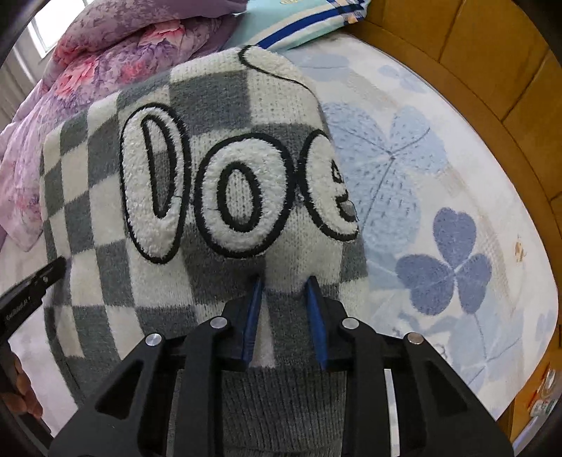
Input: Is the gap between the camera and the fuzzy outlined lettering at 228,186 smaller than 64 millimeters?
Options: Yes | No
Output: No
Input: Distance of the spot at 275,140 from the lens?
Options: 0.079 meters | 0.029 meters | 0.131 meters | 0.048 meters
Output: 0.131 meters
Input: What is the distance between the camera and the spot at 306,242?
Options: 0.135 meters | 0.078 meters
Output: 0.135 meters
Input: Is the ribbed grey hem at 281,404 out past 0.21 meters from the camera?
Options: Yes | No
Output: No
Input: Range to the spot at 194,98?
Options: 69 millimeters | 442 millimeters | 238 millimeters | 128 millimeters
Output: 128 millimeters
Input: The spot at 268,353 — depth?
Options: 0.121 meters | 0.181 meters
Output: 0.121 meters
